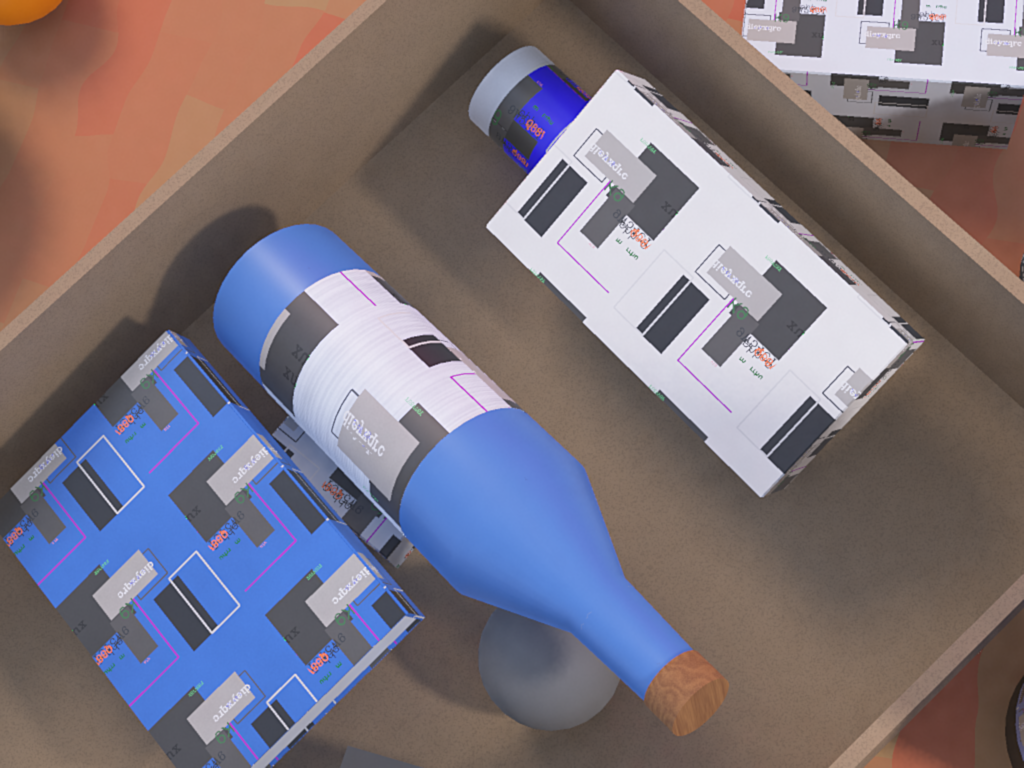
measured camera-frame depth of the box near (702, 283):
84cm
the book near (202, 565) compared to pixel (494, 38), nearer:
the book near (202, 565)
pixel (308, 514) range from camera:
84cm
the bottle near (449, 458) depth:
78cm
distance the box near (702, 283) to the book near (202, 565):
26cm
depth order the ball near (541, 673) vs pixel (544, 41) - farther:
pixel (544, 41)
